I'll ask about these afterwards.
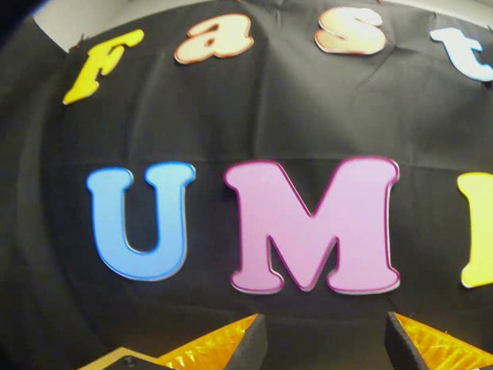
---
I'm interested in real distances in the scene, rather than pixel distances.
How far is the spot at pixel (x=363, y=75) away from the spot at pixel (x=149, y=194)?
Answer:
Close to 61.3 cm.
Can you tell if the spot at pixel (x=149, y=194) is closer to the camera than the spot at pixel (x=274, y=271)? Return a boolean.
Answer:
false
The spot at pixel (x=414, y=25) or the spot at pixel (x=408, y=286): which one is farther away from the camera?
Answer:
The spot at pixel (x=414, y=25), by depth.
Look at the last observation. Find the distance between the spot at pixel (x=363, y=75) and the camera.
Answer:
The camera is 53.4 cm from the spot at pixel (x=363, y=75).
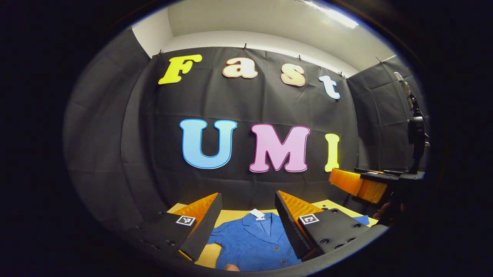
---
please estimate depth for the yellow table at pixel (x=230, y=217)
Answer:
Estimated at 58.0 cm.
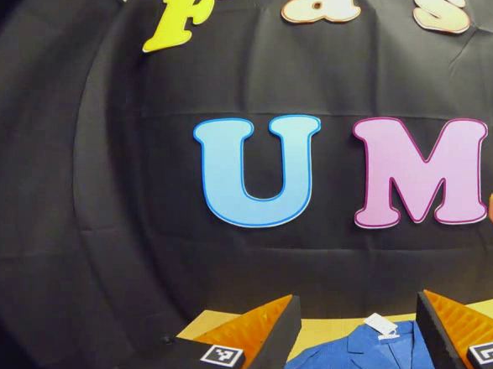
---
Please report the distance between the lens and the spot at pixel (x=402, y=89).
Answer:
Maybe 55.1 cm.
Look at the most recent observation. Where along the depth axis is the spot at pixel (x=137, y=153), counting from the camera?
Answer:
Roughly 84.1 cm from the viewpoint.
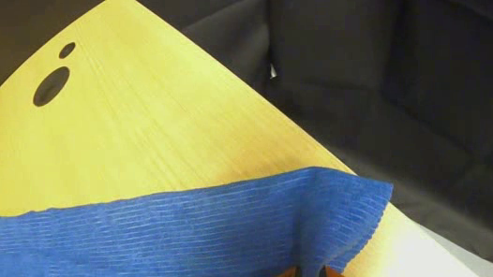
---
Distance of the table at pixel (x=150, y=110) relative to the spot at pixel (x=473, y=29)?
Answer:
Around 43.4 cm, point to point.
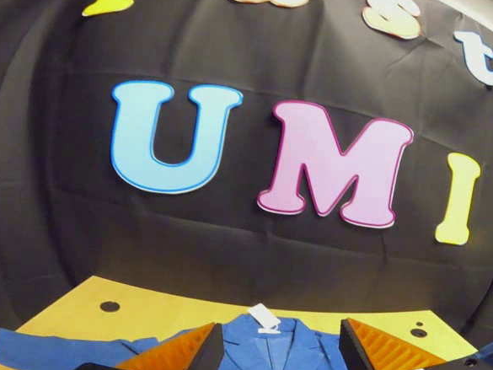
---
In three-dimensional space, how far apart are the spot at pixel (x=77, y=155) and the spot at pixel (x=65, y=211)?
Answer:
approx 19.3 cm
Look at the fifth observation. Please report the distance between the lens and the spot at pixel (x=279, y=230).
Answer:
Its depth is about 64.2 cm.
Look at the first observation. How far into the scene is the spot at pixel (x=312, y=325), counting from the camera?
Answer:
45.9 cm or so.
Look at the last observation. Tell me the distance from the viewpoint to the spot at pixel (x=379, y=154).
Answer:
Roughly 60.4 cm from the viewpoint.
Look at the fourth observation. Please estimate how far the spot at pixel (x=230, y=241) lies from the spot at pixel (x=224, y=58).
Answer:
Roughly 60.6 cm.
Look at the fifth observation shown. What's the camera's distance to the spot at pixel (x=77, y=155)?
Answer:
Roughly 66.3 cm.
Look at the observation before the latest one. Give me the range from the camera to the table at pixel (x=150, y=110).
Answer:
Roughly 22.2 cm.
